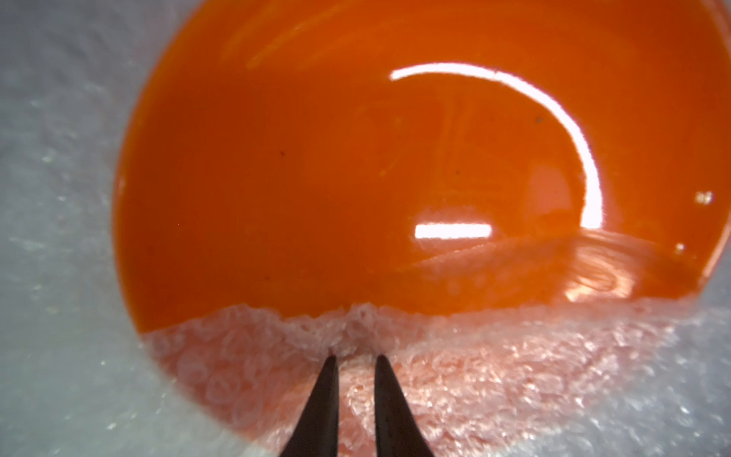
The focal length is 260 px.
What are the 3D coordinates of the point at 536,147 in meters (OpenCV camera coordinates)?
(0.052, -0.021, 0.076)

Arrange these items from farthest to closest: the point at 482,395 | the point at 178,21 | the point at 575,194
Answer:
1. the point at 482,395
2. the point at 575,194
3. the point at 178,21

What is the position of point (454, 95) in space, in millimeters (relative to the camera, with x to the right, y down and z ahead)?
(25, -33, 70)

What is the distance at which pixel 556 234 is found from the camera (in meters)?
0.086

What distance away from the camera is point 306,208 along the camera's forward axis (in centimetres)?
8.1

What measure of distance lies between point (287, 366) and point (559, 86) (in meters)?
0.120

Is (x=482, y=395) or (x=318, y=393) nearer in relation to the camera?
(x=318, y=393)

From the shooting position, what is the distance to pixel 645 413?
4.63 inches

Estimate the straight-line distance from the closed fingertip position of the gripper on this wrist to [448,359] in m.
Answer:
0.034

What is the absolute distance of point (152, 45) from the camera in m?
0.061

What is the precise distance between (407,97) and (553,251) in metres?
0.071

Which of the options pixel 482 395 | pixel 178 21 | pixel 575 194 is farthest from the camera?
pixel 482 395

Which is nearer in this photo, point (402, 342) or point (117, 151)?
point (117, 151)

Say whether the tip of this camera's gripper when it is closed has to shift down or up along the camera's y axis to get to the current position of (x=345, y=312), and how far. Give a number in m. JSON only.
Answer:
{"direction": "up", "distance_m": 0.021}

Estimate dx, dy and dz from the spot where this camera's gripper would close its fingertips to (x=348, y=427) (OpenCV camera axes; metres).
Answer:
(-0.005, 0.022, 0.002)

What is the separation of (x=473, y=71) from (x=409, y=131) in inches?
0.85

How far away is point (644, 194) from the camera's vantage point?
0.082m

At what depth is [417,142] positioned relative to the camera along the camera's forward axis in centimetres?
7.5

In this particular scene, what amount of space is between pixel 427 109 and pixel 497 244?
0.159 feet

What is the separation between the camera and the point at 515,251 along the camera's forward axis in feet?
0.289

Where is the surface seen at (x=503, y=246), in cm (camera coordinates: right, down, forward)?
(4.8, 0.7, 8.7)

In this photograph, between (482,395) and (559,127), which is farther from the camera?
(482,395)

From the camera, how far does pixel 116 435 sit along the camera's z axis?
0.333 feet

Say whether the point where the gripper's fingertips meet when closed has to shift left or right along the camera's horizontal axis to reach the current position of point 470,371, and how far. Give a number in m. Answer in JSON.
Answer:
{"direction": "right", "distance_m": 0.043}

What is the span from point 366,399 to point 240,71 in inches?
4.33

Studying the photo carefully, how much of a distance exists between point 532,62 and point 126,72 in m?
0.104

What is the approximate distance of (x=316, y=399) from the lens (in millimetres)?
72
